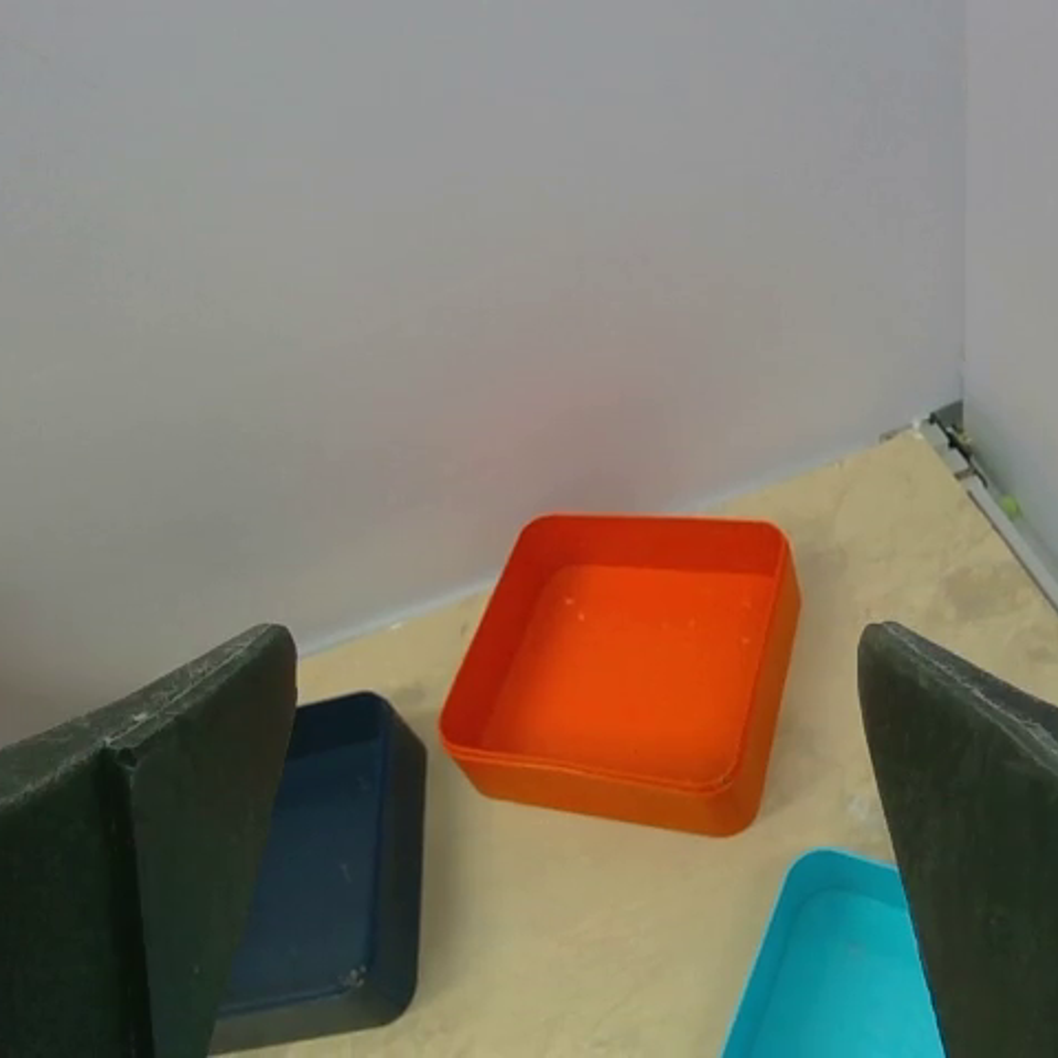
the orange tray at (624, 664) width (real) (cm): 19.6
the dark blue tray at (325, 884) z distance from camera (cm): 58.0
depth reading for the orange tray at (624, 664) (cm): 62.5
